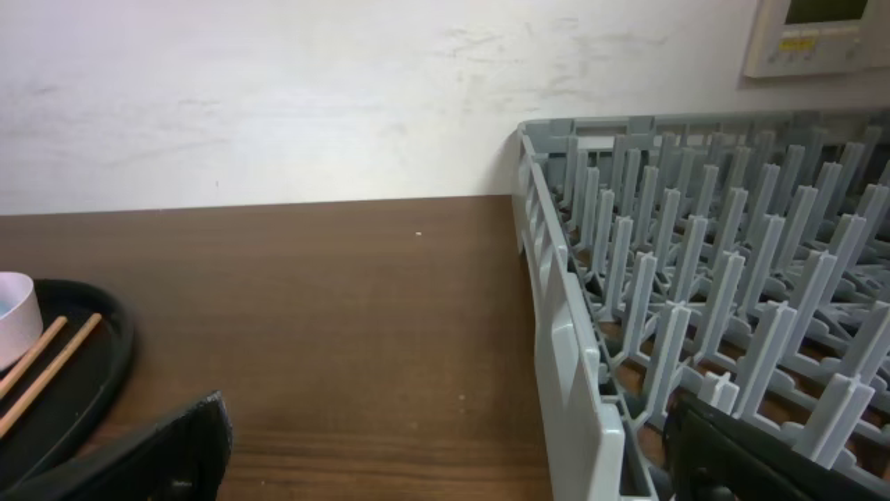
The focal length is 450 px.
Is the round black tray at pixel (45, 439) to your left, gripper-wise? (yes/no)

Yes.

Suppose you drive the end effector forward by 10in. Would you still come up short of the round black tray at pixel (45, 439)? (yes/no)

No.

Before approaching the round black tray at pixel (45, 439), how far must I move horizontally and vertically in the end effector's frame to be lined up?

10.4in to the left, then 6.6in down.

